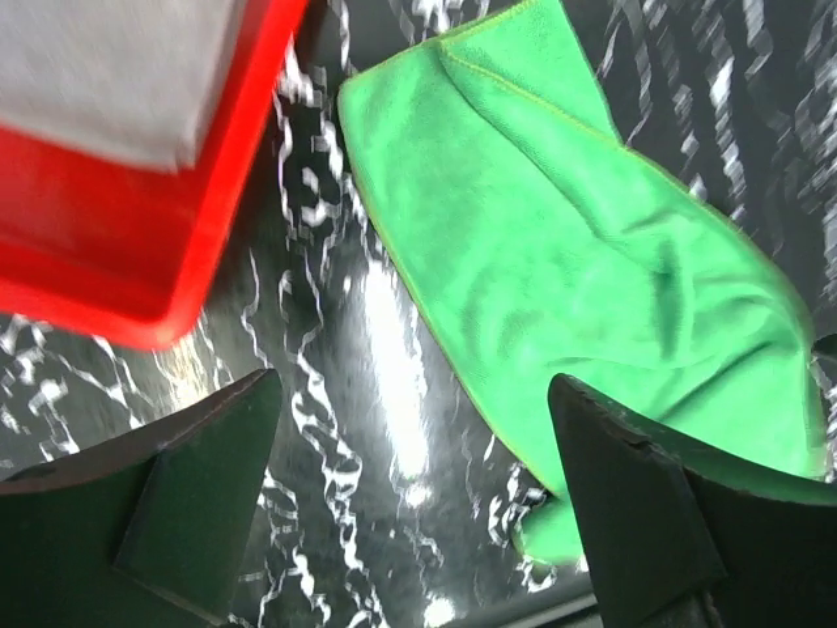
Would the hand remain short of the red tray at (111, 247) following a 6 cm forward move along its axis? True or false?
Answer: True.
How much reach is still needed along the approach axis to get level with the grey towel at (111, 79)? No need to be exact.
Answer: 17 cm.
On which side, left or right, of the fingers is the grey towel at (111, 79)?
Answer: Left.
What is the forward (approach-axis) distance from the jaw tips to the bright green towel at (551, 254)? No need to be exact.
Answer: 18 cm.
Is the bright green towel at (551, 254) left or right of the gripper, and by how much? No need to be exact.
Answer: Right: 9 cm.
